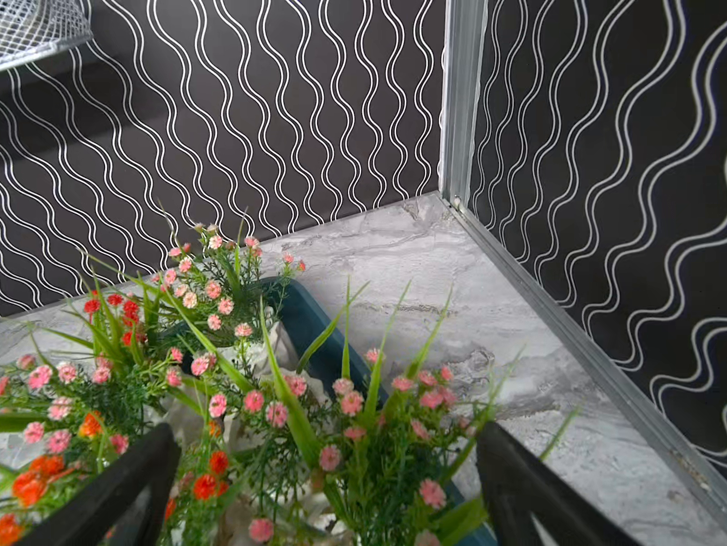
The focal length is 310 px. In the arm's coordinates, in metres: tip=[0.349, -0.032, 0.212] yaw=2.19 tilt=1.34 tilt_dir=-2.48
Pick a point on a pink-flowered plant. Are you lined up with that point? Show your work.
Pink-flowered plant: at (378, 426)
Going straight down, the gripper lands at: (361, 510)
Gap right in the picture ≈ 0.013 m
Gap up in the picture ≈ 0.027 m
Picture right, in the arm's axes = (cos(yaw), sin(yaw)) = (cos(2.19), sin(2.19)) = (-0.580, 0.814)
Picture up, in the arm's axes = (-sin(yaw), cos(yaw)) = (-0.814, -0.580)
Move = gap right × picture right + gap up × picture up = 0.013 × (-0.580, 0.814) + 0.027 × (-0.814, -0.580) = (-0.030, -0.005) m
Goal = tip + move = (0.349, -0.032) + (-0.030, -0.005) = (0.319, -0.037) m
Length of the move = √((-0.030)² + (-0.005)²) = 0.030 m
Lined up (within 0.02 m)? 0.030 ≥ 0.02, so no
